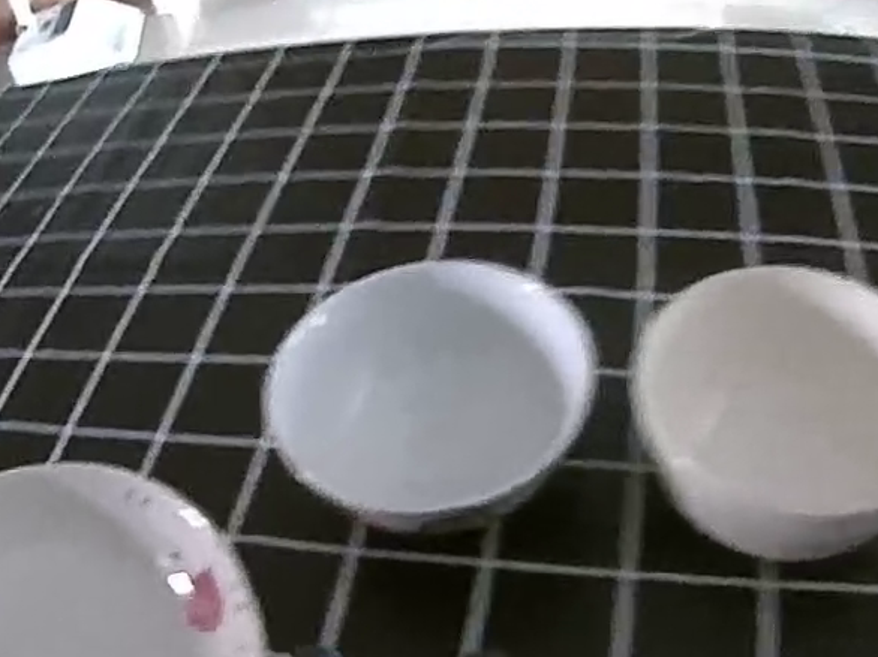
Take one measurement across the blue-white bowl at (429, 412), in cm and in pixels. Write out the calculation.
Actual size ≈ 11.1 cm
Edges: (346, 509), (513, 269)
Size in the image = √((513 - 346)² + (509 - 269)²) = 292 px
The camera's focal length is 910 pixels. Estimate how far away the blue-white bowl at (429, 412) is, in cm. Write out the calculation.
Distance = focal length · actual size / size in the image = 910 · 11.1 / 292 = 34.6 cm
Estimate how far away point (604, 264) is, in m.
0.419
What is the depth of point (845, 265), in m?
0.393
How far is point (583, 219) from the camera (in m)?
0.443
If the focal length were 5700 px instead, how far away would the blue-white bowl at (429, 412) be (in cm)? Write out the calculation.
Distance = focal length · actual size / size in the image = 5700 · 11.1 / 292 = 216.7 cm
